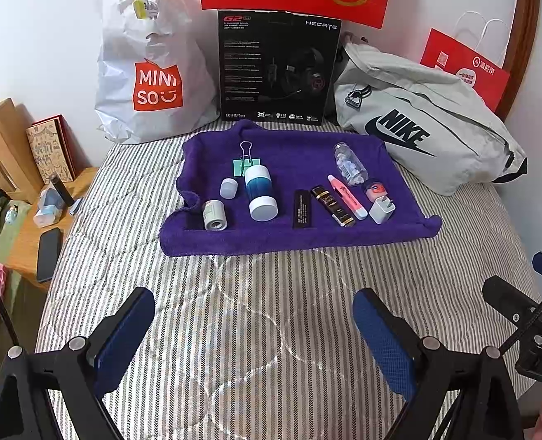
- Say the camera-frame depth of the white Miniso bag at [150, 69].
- roughly 31.0 cm
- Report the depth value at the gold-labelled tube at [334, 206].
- roughly 35.3 cm
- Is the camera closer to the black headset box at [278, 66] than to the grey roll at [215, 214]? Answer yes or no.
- no
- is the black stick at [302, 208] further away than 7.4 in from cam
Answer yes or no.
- yes
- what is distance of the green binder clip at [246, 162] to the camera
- roughly 38.2 cm
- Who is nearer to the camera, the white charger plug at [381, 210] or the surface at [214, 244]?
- the surface at [214, 244]
